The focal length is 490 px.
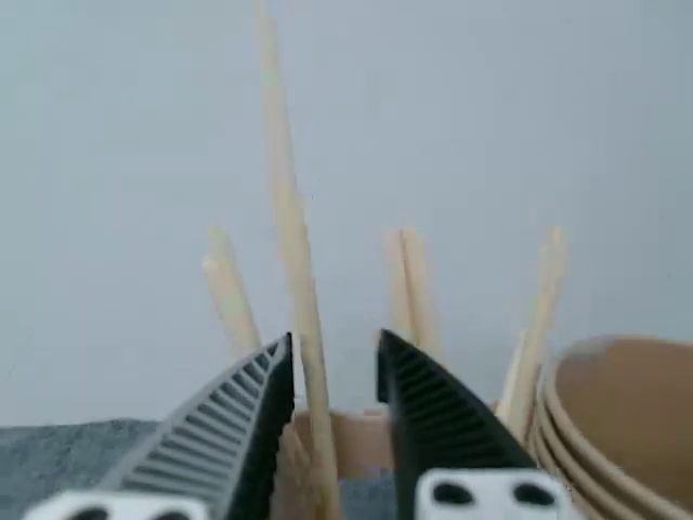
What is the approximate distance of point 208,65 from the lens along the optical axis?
0.908 ft

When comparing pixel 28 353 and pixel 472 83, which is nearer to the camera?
pixel 472 83

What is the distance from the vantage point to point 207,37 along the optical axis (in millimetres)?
271

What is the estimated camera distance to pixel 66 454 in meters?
0.335

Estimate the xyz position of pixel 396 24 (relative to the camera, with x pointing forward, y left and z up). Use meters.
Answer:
(0.272, -0.029, 0.132)

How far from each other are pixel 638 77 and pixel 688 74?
1.34 inches

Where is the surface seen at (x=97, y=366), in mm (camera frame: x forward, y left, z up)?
(337, 170, -72)

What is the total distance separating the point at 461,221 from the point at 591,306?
0.417ft

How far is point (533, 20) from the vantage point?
0.280 metres

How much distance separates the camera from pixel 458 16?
0.275 m

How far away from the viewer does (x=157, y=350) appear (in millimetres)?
337

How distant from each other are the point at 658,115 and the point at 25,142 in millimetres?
385

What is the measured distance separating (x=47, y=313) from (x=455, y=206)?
27.4cm

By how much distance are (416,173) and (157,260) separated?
173mm

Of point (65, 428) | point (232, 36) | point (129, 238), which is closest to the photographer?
point (232, 36)

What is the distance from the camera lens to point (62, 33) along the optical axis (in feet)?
0.860

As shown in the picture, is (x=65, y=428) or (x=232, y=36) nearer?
(x=232, y=36)

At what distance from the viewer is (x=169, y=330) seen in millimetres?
332

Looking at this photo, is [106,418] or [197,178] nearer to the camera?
[197,178]

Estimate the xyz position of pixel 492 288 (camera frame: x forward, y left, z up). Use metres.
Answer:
(0.347, -0.104, -0.019)

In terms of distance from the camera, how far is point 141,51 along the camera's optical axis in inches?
10.65

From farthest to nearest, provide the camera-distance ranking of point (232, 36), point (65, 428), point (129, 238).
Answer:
point (65, 428)
point (129, 238)
point (232, 36)

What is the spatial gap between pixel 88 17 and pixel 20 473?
285 mm
